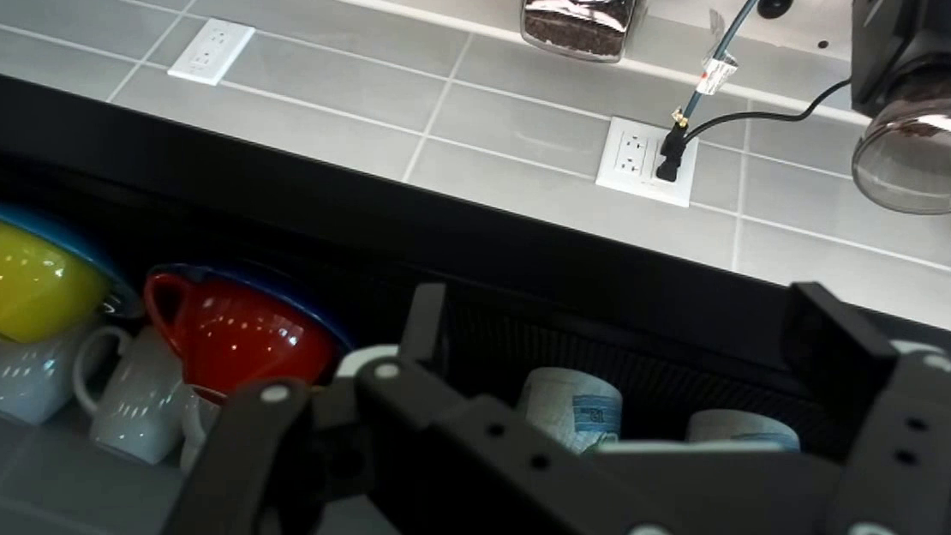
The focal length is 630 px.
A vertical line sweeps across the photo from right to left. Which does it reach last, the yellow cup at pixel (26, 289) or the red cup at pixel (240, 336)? the yellow cup
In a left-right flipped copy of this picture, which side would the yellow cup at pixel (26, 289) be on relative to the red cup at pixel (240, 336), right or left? right
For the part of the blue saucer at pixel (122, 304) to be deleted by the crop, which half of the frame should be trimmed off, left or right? left
